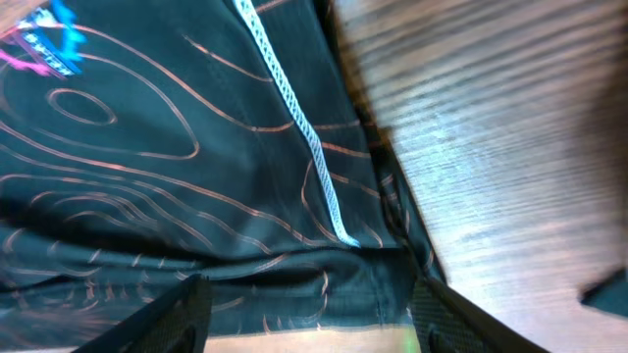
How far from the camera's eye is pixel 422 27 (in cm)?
9.0

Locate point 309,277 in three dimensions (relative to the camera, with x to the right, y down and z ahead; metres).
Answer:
(-0.001, 0.048, 0.148)

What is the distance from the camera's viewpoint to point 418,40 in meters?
0.093

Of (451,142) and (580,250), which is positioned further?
(580,250)

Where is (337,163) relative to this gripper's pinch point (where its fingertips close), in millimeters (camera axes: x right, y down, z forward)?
(9, -39, 19)

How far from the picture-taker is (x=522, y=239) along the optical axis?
0.138m

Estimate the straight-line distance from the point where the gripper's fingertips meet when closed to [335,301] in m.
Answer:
0.058

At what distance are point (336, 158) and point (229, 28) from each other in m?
0.053

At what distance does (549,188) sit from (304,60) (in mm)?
103

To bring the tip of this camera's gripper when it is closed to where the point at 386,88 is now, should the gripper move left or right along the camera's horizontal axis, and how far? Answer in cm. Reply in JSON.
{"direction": "right", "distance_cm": 2.5}

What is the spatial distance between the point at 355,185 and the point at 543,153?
2.60 inches

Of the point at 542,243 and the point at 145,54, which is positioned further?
the point at 542,243

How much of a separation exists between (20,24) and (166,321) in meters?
0.109

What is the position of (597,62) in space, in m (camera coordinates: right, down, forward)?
(0.081, -0.032, 0.089)

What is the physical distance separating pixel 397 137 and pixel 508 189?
0.050m

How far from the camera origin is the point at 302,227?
135 millimetres

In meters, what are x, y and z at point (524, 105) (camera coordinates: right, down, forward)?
(0.068, -0.022, 0.101)

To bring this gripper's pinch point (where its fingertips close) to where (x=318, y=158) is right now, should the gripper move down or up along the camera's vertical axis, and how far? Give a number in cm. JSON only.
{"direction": "up", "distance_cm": 4.1}

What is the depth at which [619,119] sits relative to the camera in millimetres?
99

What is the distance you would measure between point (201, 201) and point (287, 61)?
0.078 m

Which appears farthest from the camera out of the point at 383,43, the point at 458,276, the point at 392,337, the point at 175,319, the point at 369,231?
the point at 392,337

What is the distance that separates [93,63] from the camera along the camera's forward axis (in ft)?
0.350

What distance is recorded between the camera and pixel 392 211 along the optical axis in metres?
0.126

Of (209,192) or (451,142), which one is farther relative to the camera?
(209,192)

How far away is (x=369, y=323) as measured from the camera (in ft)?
0.480

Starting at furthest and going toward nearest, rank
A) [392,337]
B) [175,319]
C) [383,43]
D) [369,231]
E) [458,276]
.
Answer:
[392,337] > [458,276] > [369,231] > [383,43] > [175,319]

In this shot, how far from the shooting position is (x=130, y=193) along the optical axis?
5.99 inches
